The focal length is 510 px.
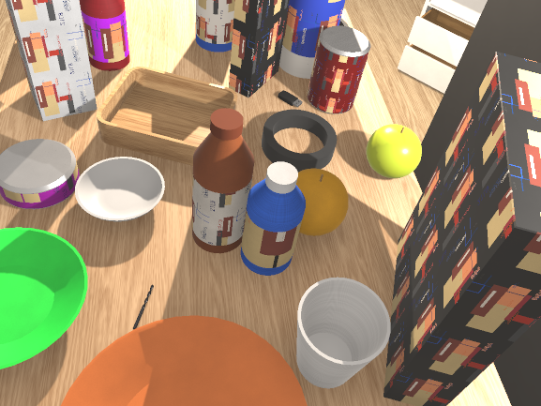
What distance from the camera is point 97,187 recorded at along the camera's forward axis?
2.018 ft

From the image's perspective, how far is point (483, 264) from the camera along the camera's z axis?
12.75 inches

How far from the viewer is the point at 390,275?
591 millimetres

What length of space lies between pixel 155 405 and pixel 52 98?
0.407 meters

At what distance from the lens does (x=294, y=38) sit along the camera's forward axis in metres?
0.769

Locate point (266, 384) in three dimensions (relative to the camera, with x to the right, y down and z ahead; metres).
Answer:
(-0.003, 0.168, 0.482)

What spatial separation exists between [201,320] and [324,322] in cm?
12.3

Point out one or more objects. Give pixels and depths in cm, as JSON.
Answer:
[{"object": "plug", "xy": [289, 98], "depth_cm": 76.3}, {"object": "tray", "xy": [161, 113], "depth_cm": 71.6}, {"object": "cup", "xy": [339, 330], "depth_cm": 52.3}]

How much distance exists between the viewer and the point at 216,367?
1.621 feet

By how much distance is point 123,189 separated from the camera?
0.621m

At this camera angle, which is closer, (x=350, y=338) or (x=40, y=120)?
(x=350, y=338)

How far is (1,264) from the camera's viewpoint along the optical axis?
0.539 m

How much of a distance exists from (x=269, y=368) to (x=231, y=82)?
0.439m

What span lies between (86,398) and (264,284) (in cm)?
20.2

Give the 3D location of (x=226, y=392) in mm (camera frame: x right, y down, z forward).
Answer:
(-40, 174, 482)

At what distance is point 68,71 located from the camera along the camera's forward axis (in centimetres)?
64.7
